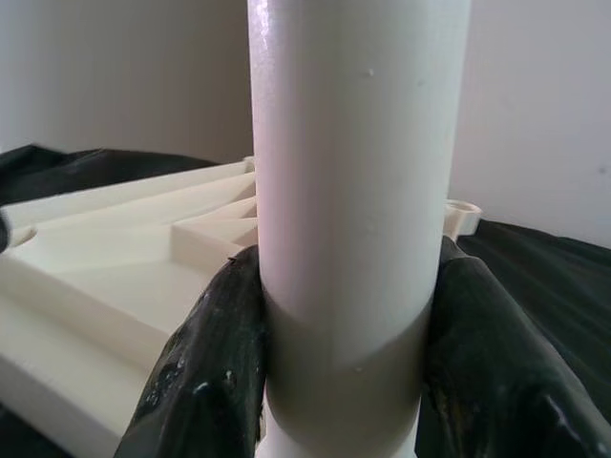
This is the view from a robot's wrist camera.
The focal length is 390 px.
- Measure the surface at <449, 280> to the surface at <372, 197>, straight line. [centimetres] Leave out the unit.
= 2.3
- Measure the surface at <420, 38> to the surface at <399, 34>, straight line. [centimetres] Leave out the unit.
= 0.3
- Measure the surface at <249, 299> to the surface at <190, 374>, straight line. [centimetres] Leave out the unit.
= 1.6
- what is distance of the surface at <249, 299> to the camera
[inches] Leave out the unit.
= 2.7
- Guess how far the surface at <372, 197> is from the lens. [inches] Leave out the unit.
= 2.4
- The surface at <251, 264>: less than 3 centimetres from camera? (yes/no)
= No.
